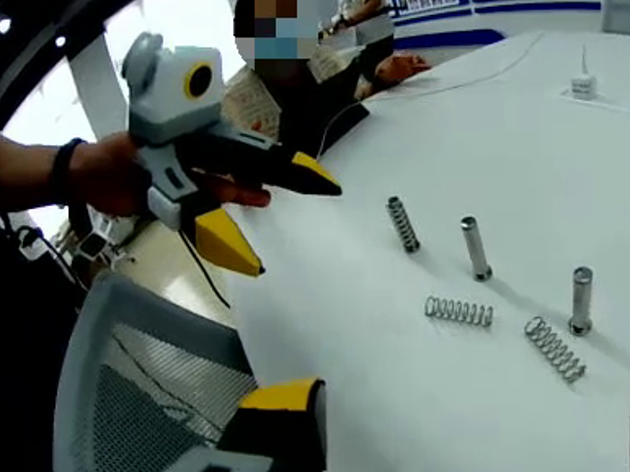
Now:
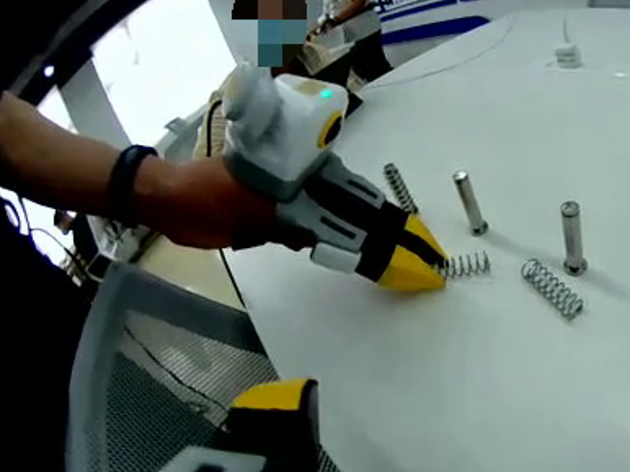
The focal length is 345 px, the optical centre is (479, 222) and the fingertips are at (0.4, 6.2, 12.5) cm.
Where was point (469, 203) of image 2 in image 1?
[474, 246]
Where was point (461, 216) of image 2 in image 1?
[464, 258]
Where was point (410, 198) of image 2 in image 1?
[413, 233]
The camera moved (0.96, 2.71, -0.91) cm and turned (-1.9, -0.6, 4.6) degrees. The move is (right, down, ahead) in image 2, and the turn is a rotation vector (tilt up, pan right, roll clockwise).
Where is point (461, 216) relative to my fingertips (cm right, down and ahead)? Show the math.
Match in image 1: (464, 258)
Lens distortion: small
With the camera's turn undone = (464, 258) rotated by (1.9, 0.6, -4.6) degrees = (470, 247)
Disparity in y = 247 − 216 = 31 px
Pixels from centre = 247 − 222 = 25 px
Depth = (focal length × move down − pixels from centre × move ahead) / disparity = (345 × 2.71 − 25 × (-0.91)) / 31 = (934.95 − (-22.75)) / 31 = 957.7 / 31 = 30.9 cm
Right of the camera = (x − centre x) × depth / focal length = (461 − 479) × 30.9 / 345 = -1.6 cm
Down from the camera = (y − centre y) × depth / focal length = (216 − 222) × 30.9 / 345 = -0.5 cm
Offset = (right, down, depth) − fingertips = (-1.6, -0.5, 30.9) − (0.4, 6.2, 12.5) = (-2.0, -6.7, 18.4) cm
Between the fingers? no
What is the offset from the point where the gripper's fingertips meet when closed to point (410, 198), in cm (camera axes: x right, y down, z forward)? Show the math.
Match in image 1: (413, 233)
Lens distortion: small
With the camera's turn undone = (413, 233) rotated by (1.9, 0.6, -4.6) degrees = (417, 227)
Disparity in y = 227 − 198 = 29 px
Pixels from centre = 227 − 222 = 5 px
Depth = (focal length × move down − pixels from centre × move ahead) / disparity = (345 × 2.71 − 5 × (-0.91)) / 29 = (934.95 − (-4.55)) / 29 = 939.5 / 29 = 32.4 cm
Right of the camera = (x − centre x) × depth / focal length = (410 − 479) × 32.4 / 345 = -6.5 cm
Down from the camera = (y − centre y) × depth / focal length = (198 − 222) × 32.4 / 345 = -2.3 cm
Offset = (right, down, depth) − fingertips = (-6.5, -2.3, 32.4) − (0.4, 6.2, 12.5) = (-6.9, -8.5, 19.9) cm
Between the fingers? no
